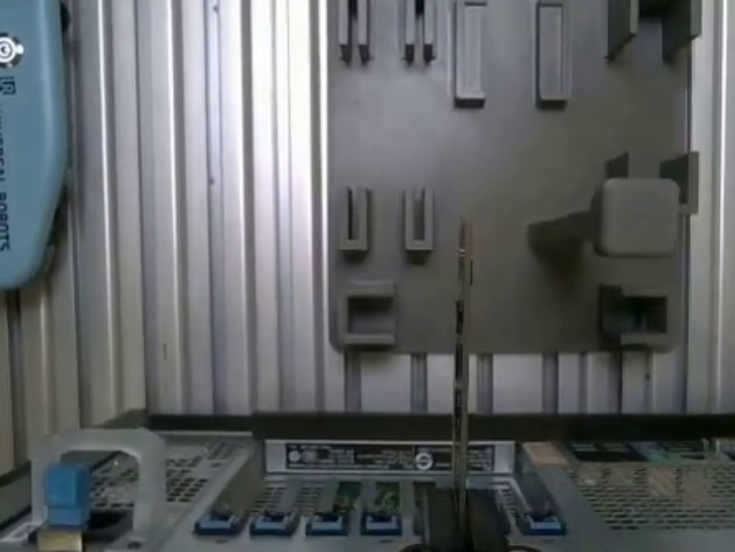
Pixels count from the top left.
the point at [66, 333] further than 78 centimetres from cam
Nope.
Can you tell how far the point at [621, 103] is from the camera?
37.1 centimetres.
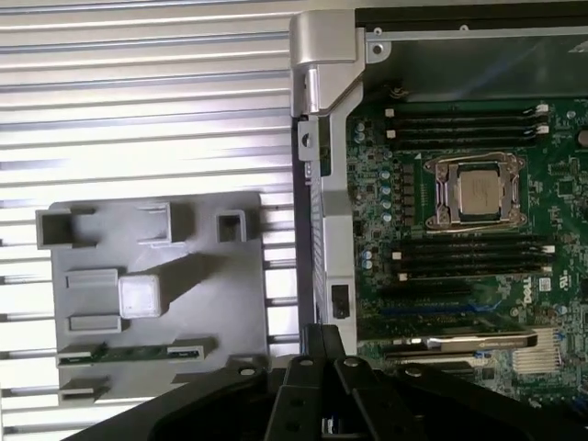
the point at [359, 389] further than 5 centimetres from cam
Yep.
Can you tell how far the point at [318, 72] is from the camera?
21.0 centimetres.
